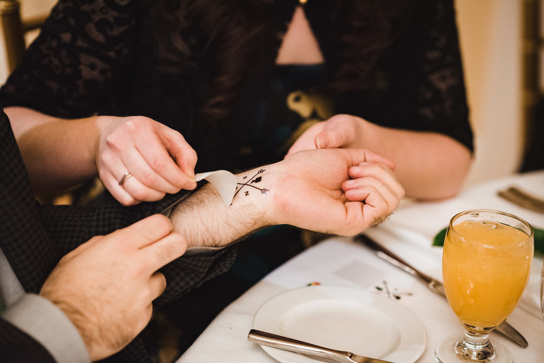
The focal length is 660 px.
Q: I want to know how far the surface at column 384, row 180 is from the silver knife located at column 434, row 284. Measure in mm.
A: 106
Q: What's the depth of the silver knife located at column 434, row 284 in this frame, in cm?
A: 60.5
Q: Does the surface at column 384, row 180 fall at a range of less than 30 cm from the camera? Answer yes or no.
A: No.
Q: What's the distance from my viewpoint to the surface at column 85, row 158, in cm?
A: 63.7
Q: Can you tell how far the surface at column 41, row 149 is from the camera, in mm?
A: 667
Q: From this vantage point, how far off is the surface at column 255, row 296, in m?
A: 0.598
